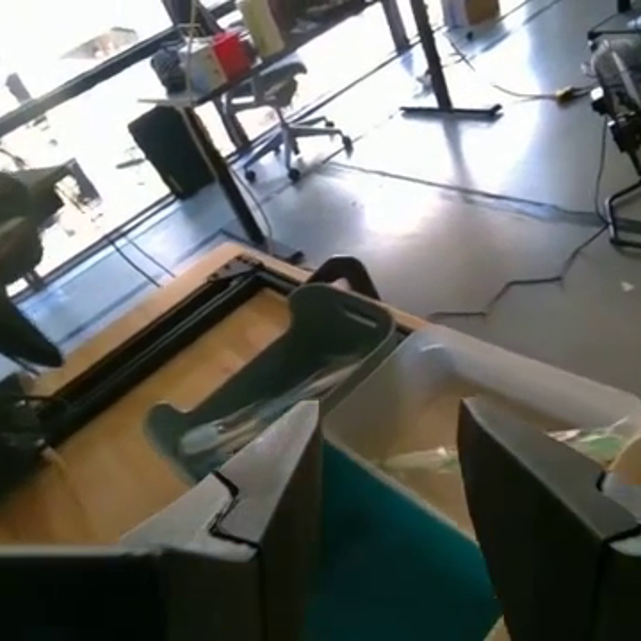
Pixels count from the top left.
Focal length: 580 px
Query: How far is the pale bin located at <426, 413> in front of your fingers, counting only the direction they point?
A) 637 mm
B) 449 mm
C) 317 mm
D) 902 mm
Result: C
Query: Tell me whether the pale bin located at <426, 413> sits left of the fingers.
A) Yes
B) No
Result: B
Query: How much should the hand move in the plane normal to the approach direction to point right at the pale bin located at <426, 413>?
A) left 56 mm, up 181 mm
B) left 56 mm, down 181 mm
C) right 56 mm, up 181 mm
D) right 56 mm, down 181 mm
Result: D
